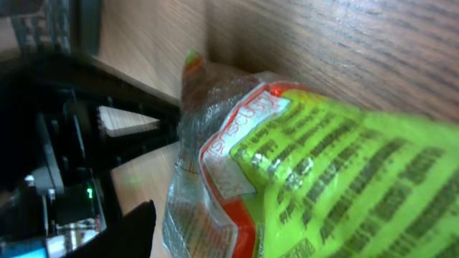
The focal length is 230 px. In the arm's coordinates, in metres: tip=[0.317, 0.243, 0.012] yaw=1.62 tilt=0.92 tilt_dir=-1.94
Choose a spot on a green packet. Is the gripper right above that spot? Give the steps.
Green packet: pixel (328, 175)
Where the gripper would land: (226, 213)
Error right in the image ≈ 0.039 m
Error up in the image ≈ 0.025 m
Image right, in the arm's axes = (cos(yaw), sin(yaw)) = (cos(1.62), sin(1.62)) = (-0.049, 0.999)
Image up, in the arm's axes = (-sin(yaw), cos(yaw)) = (-0.999, -0.049)
Move = error right × image right + error up × image up = 0.039 × (-0.049, 0.999) + 0.025 × (-0.999, -0.049) = (-0.027, 0.038) m
New position = tip + move = (0.317, 0.243) + (-0.027, 0.038) = (0.290, 0.281) m
Length of the move = √((-0.027)² + 0.038²) = 0.047 m
Lined up (within 0.02 m)? 0.047 ≥ 0.02, so no
